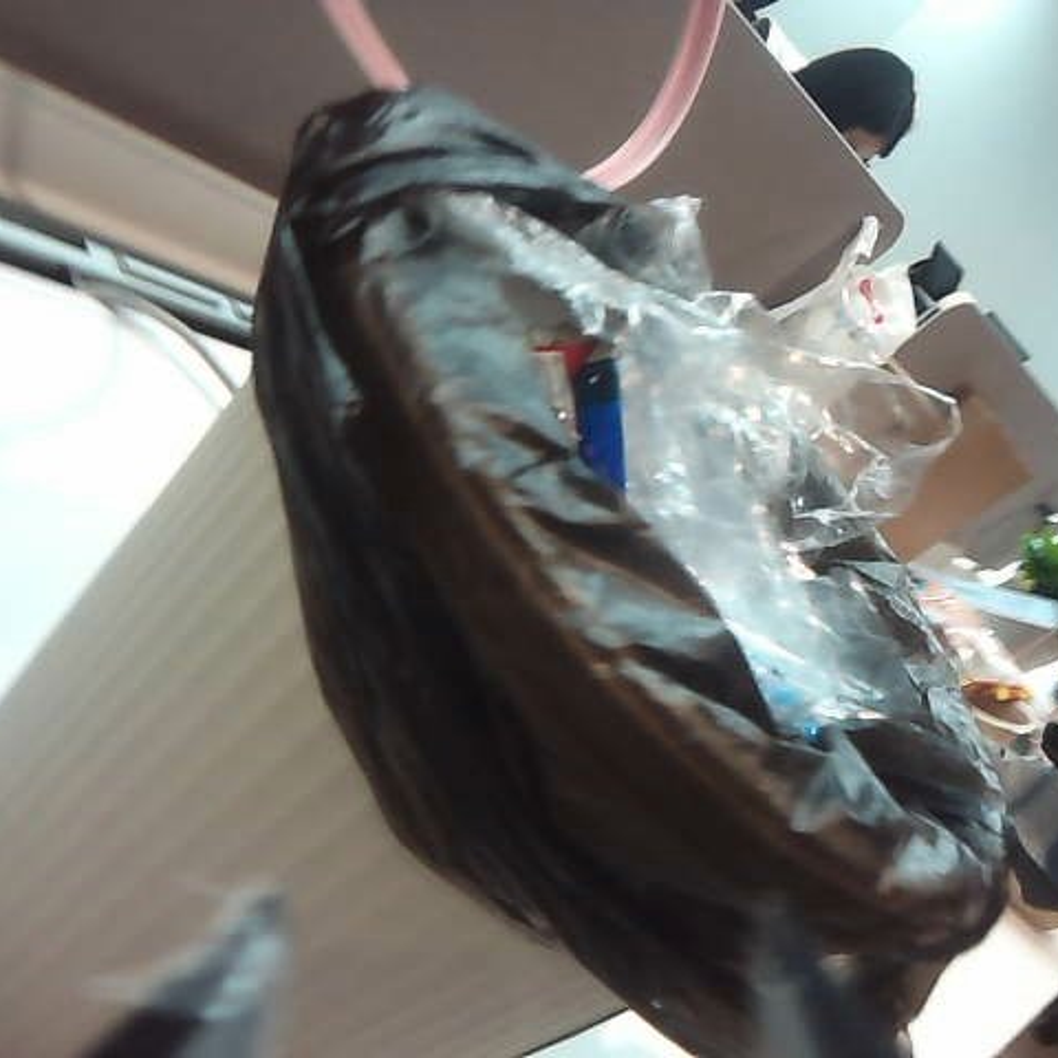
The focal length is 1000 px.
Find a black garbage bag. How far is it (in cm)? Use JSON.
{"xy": [565, 732], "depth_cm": 16.8}
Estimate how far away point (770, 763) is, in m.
0.176
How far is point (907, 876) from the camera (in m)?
0.194
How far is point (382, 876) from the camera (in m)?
0.208
